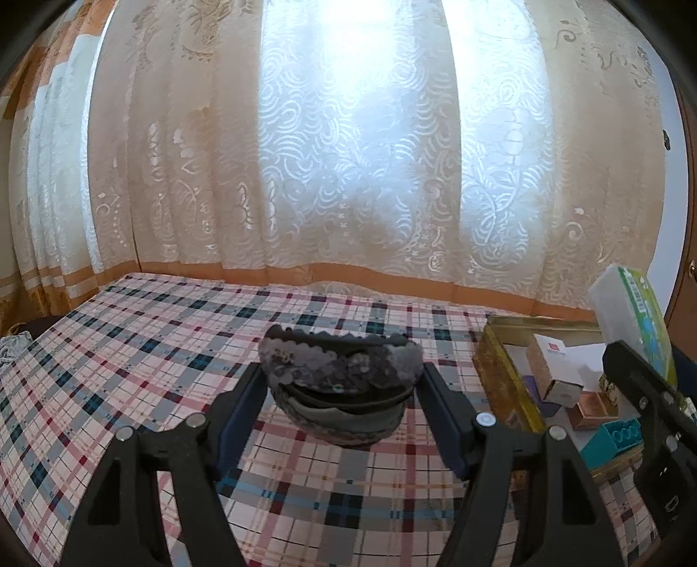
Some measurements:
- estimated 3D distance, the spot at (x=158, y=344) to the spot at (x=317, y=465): 23.1 cm
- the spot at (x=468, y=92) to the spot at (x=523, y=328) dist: 30.0 cm
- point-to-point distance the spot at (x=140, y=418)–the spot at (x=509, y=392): 31.1 cm
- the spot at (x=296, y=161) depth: 31.3 cm
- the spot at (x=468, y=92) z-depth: 23.3 cm
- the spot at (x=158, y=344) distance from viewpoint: 25.9 cm
